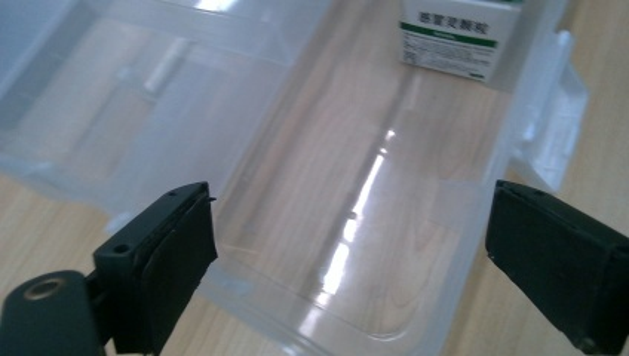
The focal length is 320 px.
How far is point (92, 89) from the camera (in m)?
0.379
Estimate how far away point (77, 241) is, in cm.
30.9
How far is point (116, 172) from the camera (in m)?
0.326
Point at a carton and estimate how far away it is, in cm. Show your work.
Location: (453, 28)
Edges: (401, 32), (506, 44)
Span in pixels = √((506 − 401)² + (44 − 32)²) = 106 px
Real span ≈ 7.6 cm
Depth = focal length × real span ÷ span in pixels = 320 × 7.6 ÷ 106 = 22.9 cm
